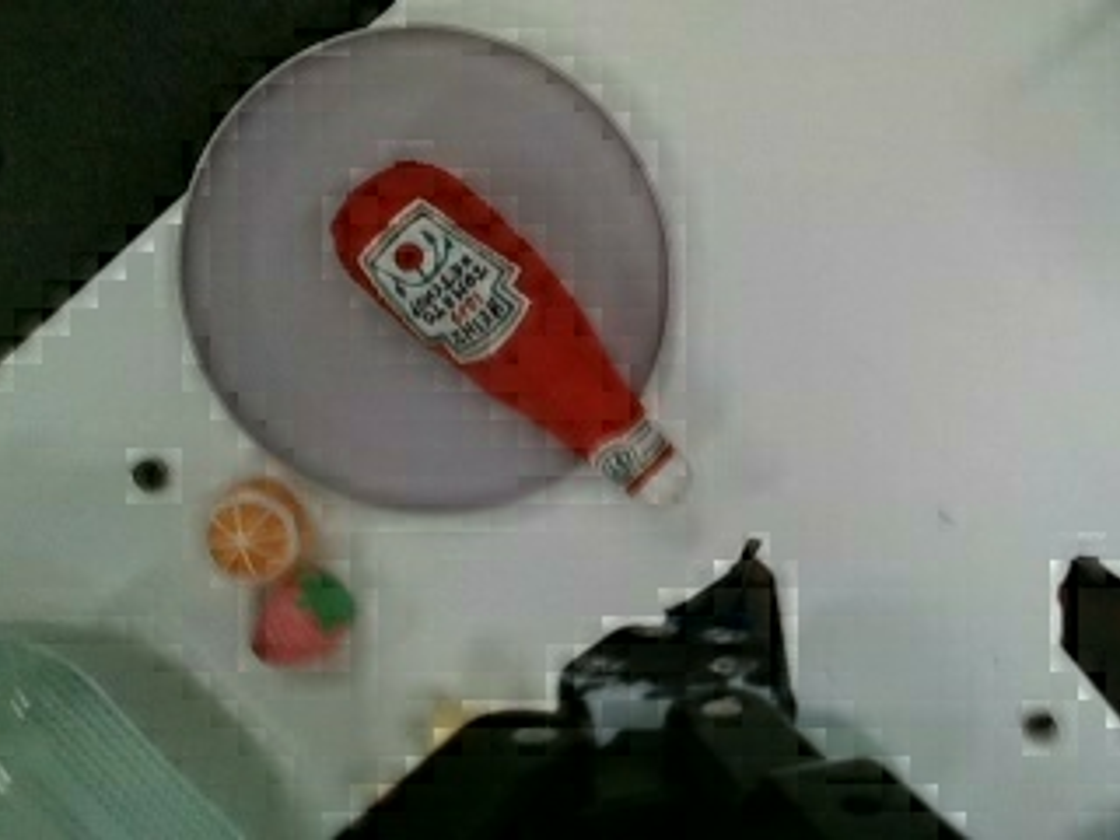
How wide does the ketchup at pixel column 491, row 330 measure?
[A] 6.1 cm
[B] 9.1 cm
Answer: [A] 6.1 cm
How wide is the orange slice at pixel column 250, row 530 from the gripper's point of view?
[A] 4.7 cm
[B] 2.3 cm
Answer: [A] 4.7 cm
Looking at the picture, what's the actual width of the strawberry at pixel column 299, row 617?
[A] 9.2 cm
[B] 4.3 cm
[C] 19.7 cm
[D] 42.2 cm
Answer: [B] 4.3 cm
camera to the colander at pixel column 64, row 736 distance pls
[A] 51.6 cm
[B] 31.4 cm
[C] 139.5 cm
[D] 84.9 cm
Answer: [A] 51.6 cm
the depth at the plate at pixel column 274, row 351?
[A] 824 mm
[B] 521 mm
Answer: [B] 521 mm
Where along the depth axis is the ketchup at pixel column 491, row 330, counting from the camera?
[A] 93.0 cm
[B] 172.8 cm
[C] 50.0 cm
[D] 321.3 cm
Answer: [C] 50.0 cm
